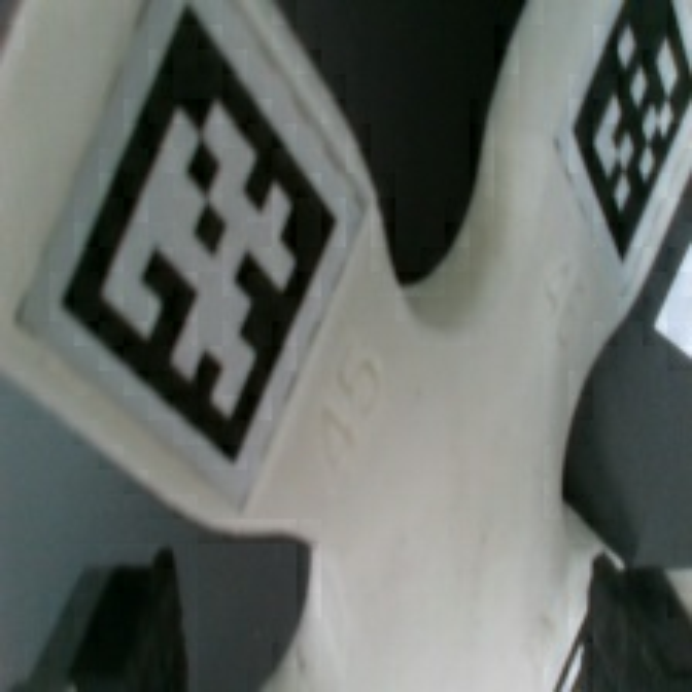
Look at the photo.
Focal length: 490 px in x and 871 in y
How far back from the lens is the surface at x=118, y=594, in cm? 7 cm.
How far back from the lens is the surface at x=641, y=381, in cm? 11 cm.
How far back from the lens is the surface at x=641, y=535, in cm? 12 cm.
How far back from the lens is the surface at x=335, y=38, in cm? 9 cm.
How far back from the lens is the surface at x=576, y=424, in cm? 11 cm.
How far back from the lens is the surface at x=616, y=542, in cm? 12 cm.
